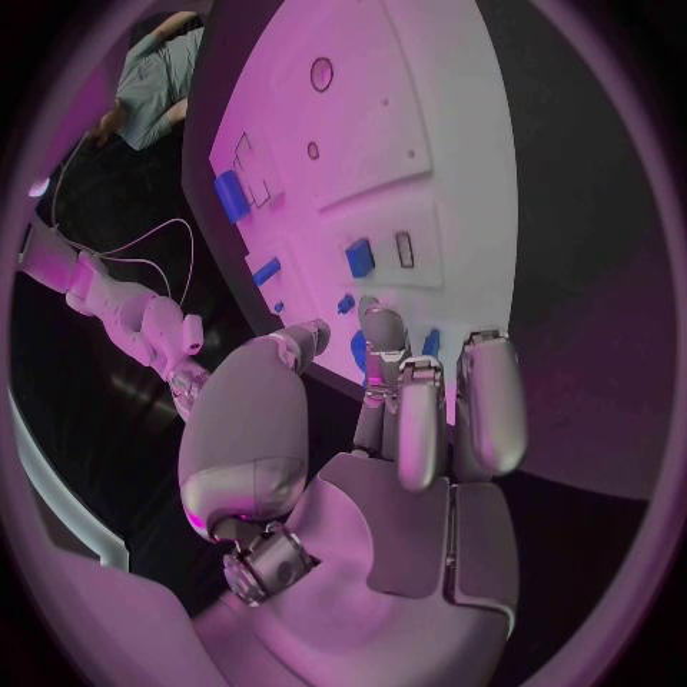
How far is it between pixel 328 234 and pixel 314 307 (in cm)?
11.5

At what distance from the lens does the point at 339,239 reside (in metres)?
0.170

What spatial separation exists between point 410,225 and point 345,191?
5.6 cm

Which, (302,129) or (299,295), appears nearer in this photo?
(302,129)

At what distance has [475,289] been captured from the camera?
0.400 ft

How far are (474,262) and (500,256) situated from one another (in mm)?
19

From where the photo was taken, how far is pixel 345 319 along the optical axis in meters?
0.254

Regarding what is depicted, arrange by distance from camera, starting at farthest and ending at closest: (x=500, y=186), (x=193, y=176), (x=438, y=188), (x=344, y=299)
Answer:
1. (x=193, y=176)
2. (x=344, y=299)
3. (x=438, y=188)
4. (x=500, y=186)

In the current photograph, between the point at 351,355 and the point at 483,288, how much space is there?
21.0 centimetres

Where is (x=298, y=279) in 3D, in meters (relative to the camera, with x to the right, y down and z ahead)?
(-0.063, -0.069, 0.252)

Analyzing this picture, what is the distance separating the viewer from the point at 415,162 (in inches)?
3.72

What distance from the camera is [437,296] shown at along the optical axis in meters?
0.148

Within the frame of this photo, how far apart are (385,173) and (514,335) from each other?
0.136m

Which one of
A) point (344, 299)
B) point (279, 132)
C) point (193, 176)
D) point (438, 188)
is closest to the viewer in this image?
point (438, 188)

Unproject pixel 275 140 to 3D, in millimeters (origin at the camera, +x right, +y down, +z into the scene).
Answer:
(-70, -162, 147)

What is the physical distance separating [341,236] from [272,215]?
117 mm

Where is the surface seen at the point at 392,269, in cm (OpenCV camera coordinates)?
(3.9, -4.9, 15.3)

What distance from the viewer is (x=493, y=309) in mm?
120

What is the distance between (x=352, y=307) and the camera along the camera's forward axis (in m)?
0.229

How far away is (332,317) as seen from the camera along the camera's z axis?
27.0cm

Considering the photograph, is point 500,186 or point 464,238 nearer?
point 500,186

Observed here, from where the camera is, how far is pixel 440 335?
16.9 centimetres

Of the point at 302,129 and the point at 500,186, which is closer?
the point at 500,186
